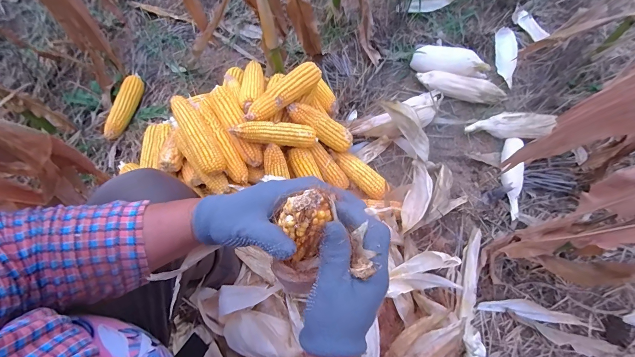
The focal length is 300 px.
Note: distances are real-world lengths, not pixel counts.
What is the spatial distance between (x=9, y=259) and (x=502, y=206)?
948mm

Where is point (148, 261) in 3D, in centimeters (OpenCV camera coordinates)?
(-17.0, 8.4, 30.7)

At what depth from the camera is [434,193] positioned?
75.8cm

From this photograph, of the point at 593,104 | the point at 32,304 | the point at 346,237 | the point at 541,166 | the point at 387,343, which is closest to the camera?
the point at 346,237

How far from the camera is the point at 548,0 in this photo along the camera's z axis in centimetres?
106.1

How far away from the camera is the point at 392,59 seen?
102.0 cm

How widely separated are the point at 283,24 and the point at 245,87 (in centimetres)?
20.0

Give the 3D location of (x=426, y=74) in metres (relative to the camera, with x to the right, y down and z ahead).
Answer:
(0.344, -0.326, 0.947)

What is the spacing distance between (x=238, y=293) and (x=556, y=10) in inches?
53.86

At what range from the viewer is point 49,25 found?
115.1cm

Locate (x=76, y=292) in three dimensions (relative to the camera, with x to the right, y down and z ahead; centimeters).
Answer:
(-23.2, 11.0, 29.6)

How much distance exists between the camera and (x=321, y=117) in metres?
0.771

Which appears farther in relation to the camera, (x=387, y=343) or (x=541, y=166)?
(x=541, y=166)

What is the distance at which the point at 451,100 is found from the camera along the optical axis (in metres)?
0.929

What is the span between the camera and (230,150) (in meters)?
0.725

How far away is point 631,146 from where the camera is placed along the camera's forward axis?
2.080ft

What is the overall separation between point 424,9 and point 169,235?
3.593 feet

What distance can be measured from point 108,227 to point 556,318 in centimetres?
88.9

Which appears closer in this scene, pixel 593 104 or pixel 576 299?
pixel 593 104

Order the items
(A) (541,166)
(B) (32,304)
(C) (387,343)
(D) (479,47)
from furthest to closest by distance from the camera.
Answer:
(D) (479,47) > (A) (541,166) > (C) (387,343) > (B) (32,304)

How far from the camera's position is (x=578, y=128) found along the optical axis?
1.282 ft

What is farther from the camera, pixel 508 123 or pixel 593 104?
pixel 508 123

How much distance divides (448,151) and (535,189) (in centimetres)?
25.6
